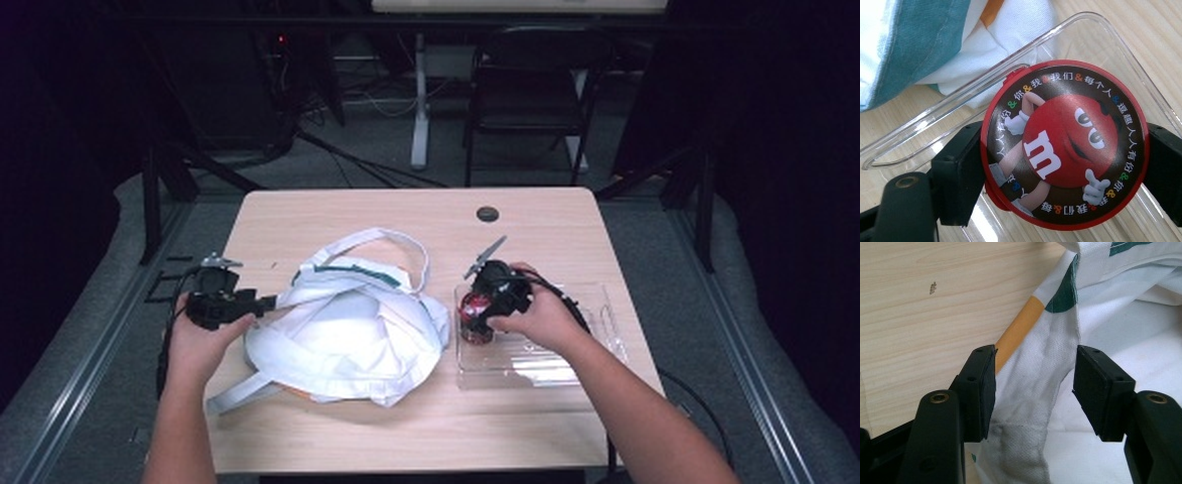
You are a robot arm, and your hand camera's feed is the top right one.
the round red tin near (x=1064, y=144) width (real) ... 2.3 in
